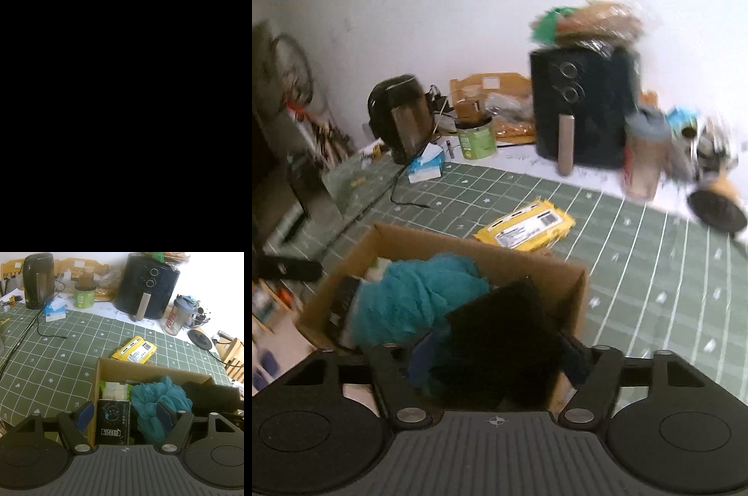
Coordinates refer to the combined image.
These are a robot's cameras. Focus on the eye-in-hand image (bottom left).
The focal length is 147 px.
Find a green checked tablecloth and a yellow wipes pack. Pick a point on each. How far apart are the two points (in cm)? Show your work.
Green checked tablecloth: pixel (47, 357), depth ≈ 42.6 cm
Yellow wipes pack: pixel (136, 350), depth ≈ 47.6 cm
Difference in the image plane ≈ 28.5 cm
Depth difference = 47.6 - 42.6 = 5.0 cm
Total distance = sqrt(difference in the image plane^2 + depth difference^2) = sqrt(28.5^2 + 5.0^2) = 28.9 cm
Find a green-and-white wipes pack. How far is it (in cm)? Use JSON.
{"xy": [115, 390], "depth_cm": 25.7}
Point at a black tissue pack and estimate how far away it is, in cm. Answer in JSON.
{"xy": [114, 420], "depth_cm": 20.9}
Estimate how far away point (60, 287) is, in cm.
69.2
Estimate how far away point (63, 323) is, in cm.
53.7
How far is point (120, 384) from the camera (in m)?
0.264
